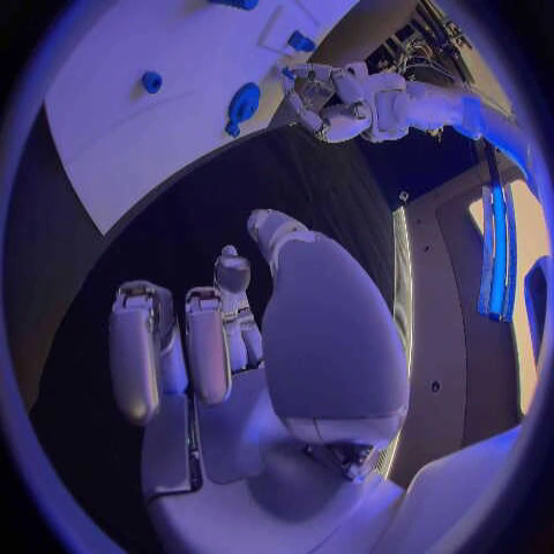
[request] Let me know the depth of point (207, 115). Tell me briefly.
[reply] Depth: 15.4 cm.
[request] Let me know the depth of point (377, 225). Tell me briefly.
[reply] Depth: 169.1 cm.
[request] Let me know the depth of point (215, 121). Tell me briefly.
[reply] Depth: 17.6 cm.
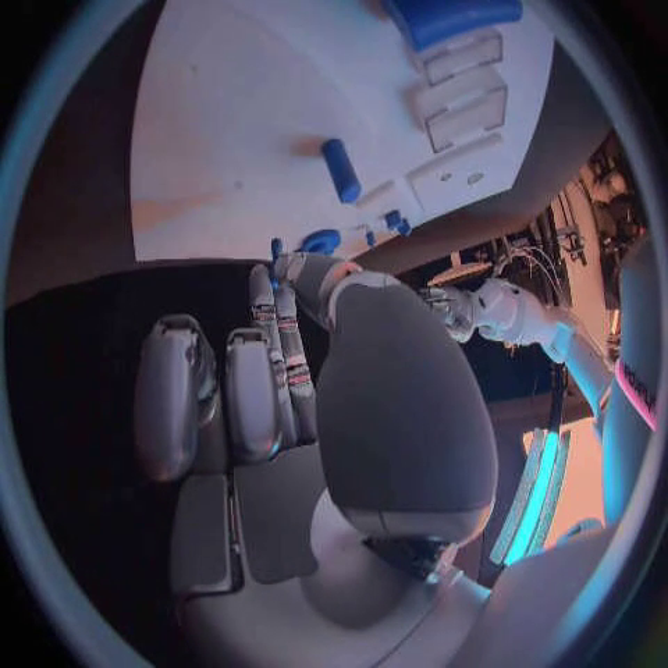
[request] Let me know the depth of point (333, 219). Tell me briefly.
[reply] Depth: 22.7 cm.
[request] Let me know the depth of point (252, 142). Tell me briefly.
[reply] Depth: 8.9 cm.
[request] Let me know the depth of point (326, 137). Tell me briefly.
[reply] Depth: 10.4 cm.
